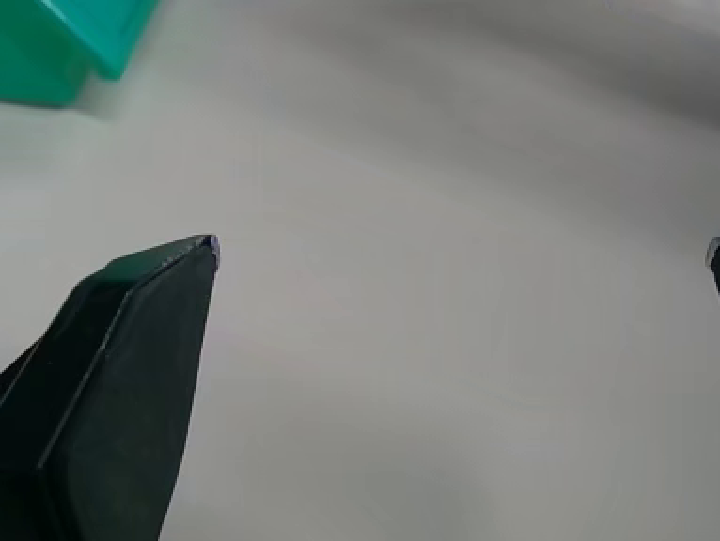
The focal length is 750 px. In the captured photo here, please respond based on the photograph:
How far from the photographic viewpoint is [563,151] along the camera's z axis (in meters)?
0.269

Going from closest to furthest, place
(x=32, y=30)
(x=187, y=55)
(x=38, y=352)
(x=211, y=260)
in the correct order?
(x=38, y=352) → (x=211, y=260) → (x=32, y=30) → (x=187, y=55)

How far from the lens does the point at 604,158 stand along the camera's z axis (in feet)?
0.883

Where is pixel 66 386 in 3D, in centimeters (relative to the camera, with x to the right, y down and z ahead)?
(-2.6, 1.0, 6.7)

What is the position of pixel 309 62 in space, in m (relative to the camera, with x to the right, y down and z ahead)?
(-0.020, -0.083, 0.291)

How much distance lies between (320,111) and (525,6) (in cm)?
12.4

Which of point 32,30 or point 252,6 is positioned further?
point 252,6

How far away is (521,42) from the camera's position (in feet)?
1.025

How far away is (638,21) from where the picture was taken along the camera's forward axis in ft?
1.084

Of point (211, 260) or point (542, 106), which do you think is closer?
point (211, 260)

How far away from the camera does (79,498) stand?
0.214ft

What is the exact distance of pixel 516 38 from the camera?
0.313 meters

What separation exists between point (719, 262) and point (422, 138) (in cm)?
17.6

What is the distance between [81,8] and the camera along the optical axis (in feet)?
0.767

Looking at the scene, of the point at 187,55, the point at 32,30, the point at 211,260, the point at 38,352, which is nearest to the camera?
the point at 38,352

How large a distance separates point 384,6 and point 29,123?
0.153 metres

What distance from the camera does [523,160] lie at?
0.265m

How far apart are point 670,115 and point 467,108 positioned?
0.085 meters

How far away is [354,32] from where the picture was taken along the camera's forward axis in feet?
1.003

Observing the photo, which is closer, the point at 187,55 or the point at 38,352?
the point at 38,352

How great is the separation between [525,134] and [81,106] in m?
0.161

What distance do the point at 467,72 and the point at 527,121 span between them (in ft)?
0.116

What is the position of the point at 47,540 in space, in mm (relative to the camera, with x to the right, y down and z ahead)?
(-26, 23, 65)
